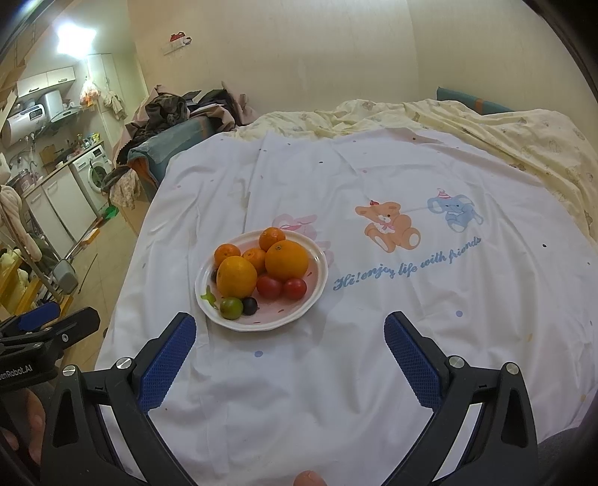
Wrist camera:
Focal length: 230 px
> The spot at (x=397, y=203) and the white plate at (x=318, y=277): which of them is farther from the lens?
The spot at (x=397, y=203) is more distant.
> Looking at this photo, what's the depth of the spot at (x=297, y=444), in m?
Roughly 0.162 meters.
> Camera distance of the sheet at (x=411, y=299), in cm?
It's roughly 27.3 centimeters from the lens.
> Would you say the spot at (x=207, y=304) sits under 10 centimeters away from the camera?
no
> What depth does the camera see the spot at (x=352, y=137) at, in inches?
Roughly 29.0 inches from the viewpoint.
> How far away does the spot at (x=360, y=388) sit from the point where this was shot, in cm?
It's 19.5 centimeters away.
